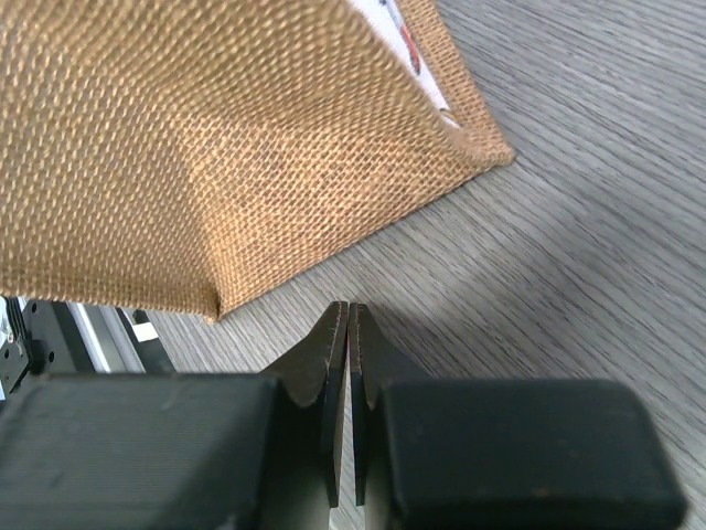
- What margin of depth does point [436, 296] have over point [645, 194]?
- 0.027 m
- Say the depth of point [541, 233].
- 0.127 m
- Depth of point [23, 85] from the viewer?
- 0.091 m
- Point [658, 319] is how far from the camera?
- 0.109 m
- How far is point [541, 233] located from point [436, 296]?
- 0.037 m
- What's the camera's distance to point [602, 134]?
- 0.122 m
